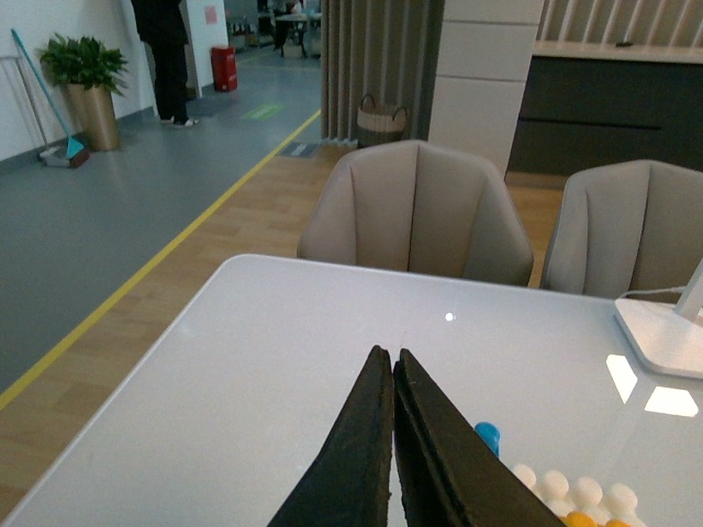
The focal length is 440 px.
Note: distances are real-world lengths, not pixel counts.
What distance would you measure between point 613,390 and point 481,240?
35.6 centimetres

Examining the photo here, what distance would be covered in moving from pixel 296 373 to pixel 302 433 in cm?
10.0

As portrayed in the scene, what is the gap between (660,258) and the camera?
31.53 inches

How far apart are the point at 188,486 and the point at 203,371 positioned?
170 mm

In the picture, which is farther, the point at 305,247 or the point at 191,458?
the point at 305,247

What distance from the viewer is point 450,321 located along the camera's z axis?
72.1 cm

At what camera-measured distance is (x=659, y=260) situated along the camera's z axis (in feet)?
2.63

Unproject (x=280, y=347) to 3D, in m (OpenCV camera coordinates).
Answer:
(-0.102, 0.114, 0.641)

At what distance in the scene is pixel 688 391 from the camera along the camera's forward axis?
0.59 meters

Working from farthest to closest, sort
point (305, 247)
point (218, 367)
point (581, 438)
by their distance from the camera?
point (305, 247), point (218, 367), point (581, 438)

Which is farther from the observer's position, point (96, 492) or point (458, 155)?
point (458, 155)

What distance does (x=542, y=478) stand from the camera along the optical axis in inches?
17.48

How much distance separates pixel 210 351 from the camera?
24.71 inches

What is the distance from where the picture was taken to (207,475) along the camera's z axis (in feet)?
1.51

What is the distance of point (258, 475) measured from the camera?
0.46 meters

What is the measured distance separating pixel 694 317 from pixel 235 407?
2.397 ft

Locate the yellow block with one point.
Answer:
(581, 520)

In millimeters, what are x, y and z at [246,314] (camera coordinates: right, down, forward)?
(-168, 72, 707)
